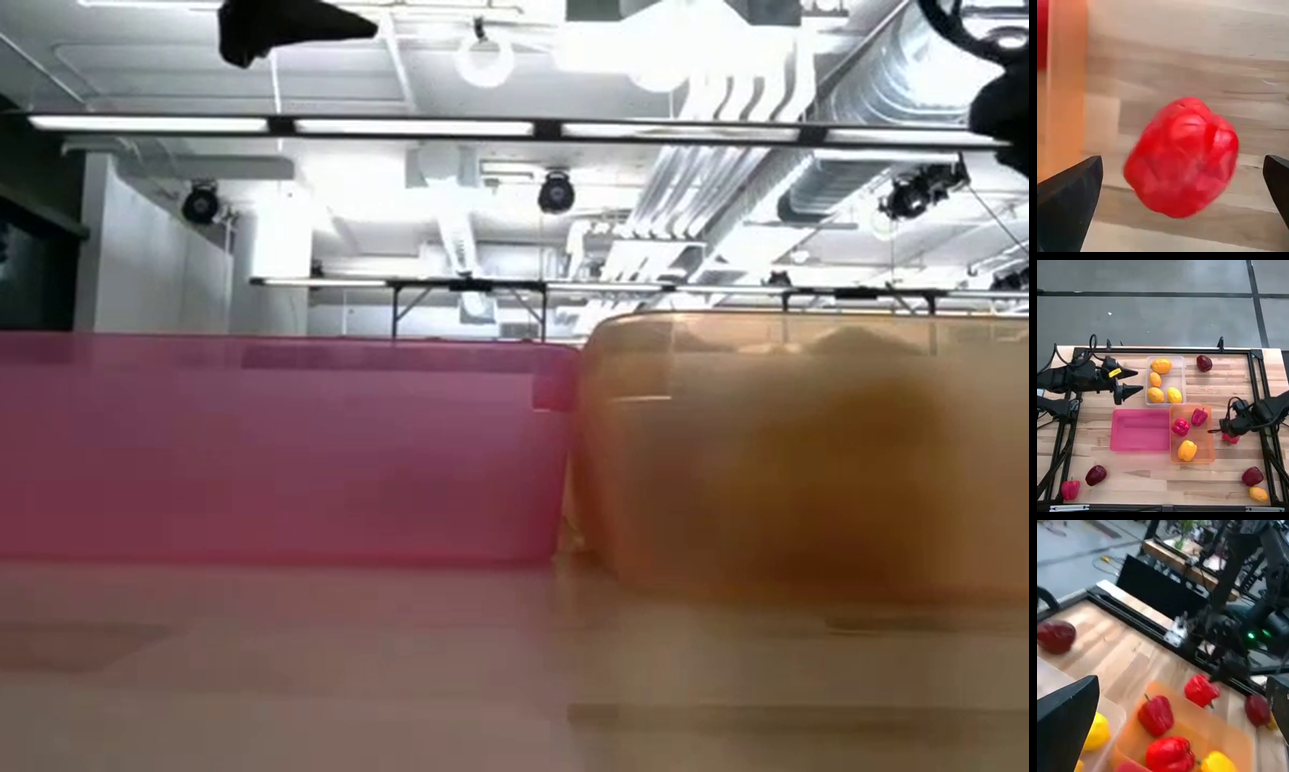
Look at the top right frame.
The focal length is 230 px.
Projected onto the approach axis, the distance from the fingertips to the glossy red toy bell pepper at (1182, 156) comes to 3 cm.
